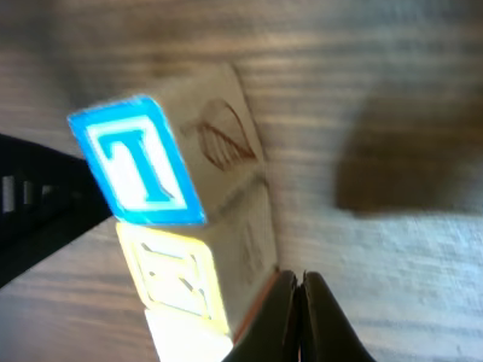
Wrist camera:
Q: Which ways, and how much each, should the gripper shift so its fingertips land on the block at (168,139) in cm? No need to be exact.
A: left: 3 centimetres, then up: 4 centimetres, then forward: 0 centimetres
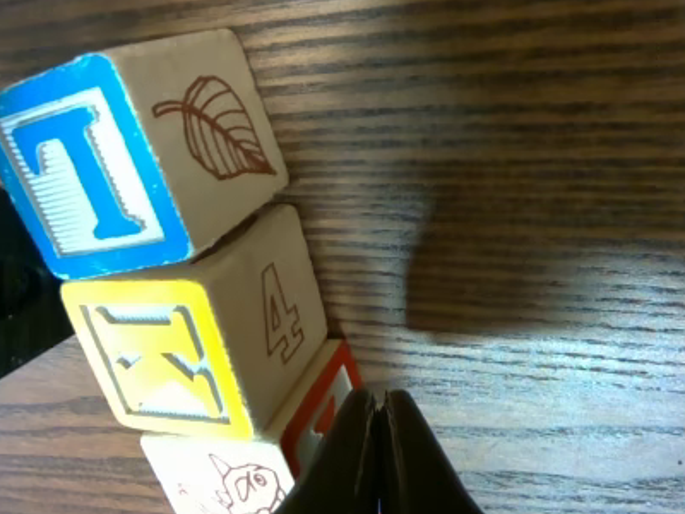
Q: Which ways, and how much each, should the gripper shift so its fingertips land on the block at (129,139) in cm? No need to be exact.
A: left: 3 centimetres, then up: 5 centimetres, then forward: 0 centimetres
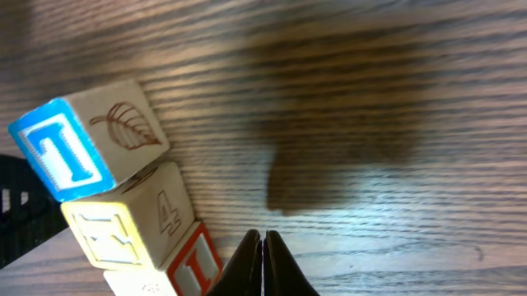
Q: Which ways, and how much each, should the gripper shift so its fingertips land on the blue block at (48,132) in cm? No need to be exact.
A: left: 6 centimetres, then up: 4 centimetres, then forward: 0 centimetres
